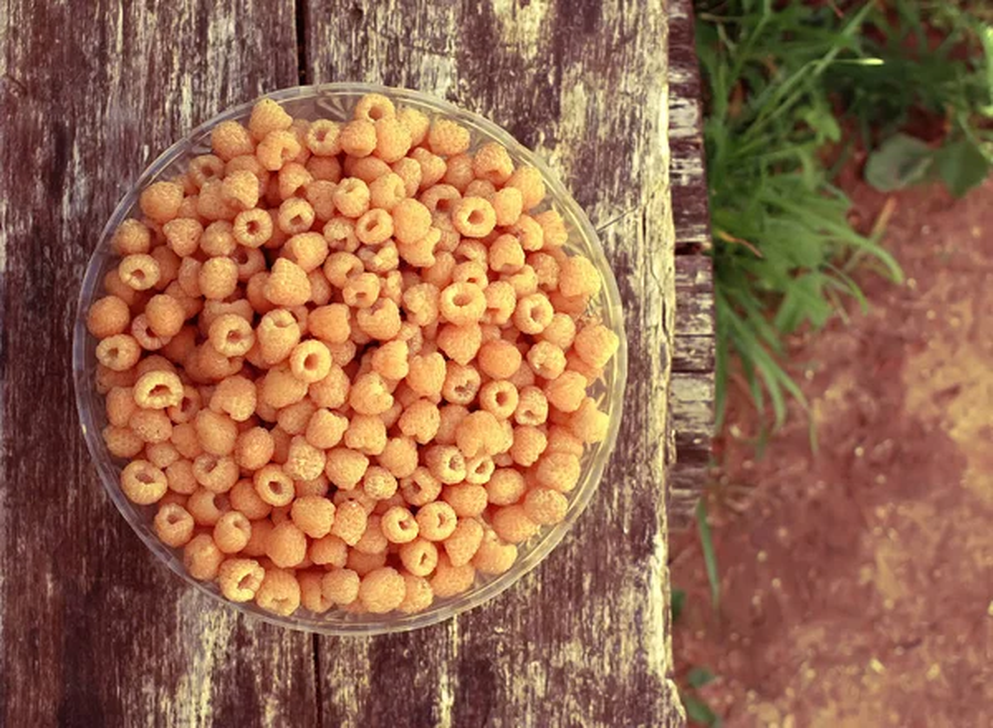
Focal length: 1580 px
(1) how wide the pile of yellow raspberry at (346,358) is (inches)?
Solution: Roughly 8.2 inches
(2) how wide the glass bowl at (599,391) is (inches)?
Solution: Roughly 9.4 inches
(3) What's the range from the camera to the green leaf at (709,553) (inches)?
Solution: Roughly 37.7 inches
